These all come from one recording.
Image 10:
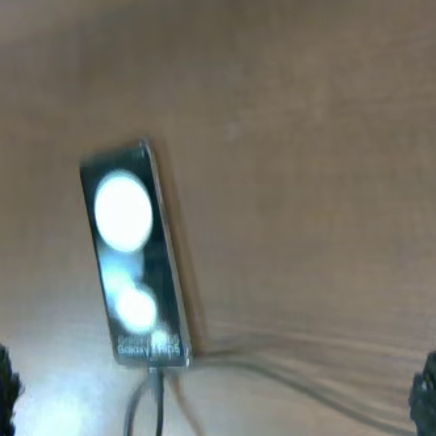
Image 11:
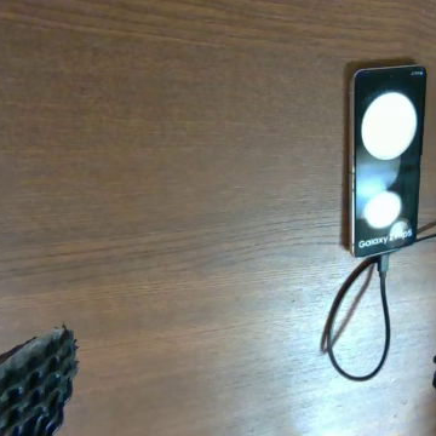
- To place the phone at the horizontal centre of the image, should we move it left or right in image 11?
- Left.
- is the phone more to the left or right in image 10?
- Left.
